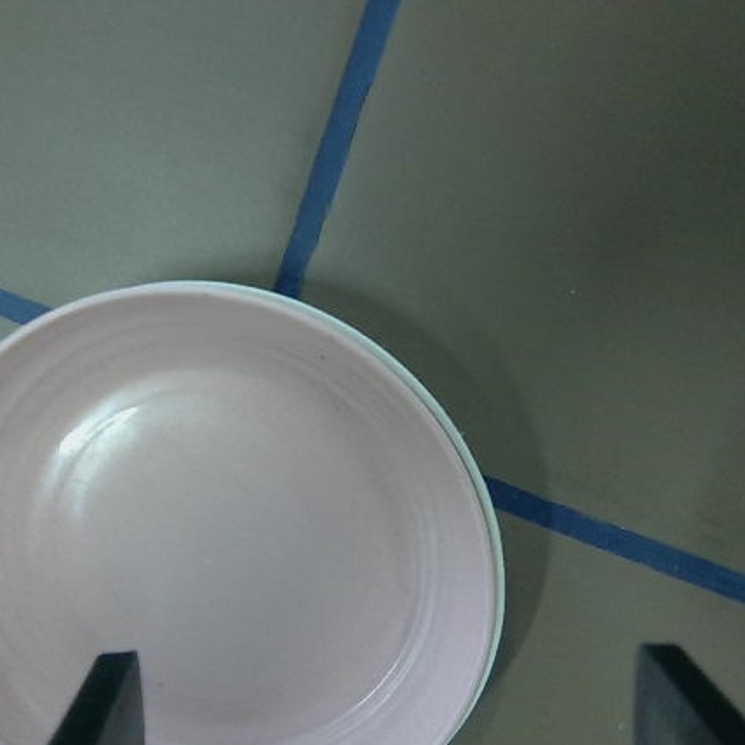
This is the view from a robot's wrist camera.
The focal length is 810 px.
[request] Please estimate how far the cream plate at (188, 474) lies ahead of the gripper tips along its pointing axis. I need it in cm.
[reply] 13.3
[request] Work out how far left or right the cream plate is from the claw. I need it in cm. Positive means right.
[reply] -6.1
